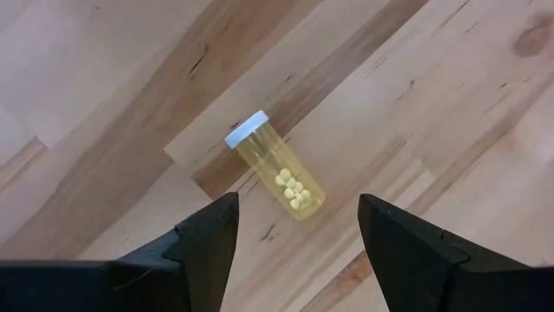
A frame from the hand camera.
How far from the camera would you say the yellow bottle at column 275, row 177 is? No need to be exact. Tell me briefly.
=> Maybe 169 mm.
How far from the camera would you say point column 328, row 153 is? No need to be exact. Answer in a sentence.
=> It's 178 mm away.
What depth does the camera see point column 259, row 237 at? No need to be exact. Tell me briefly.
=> Looks like 179 mm.
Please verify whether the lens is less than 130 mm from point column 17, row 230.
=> no
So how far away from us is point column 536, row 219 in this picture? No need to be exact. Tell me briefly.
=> 190 mm or so.
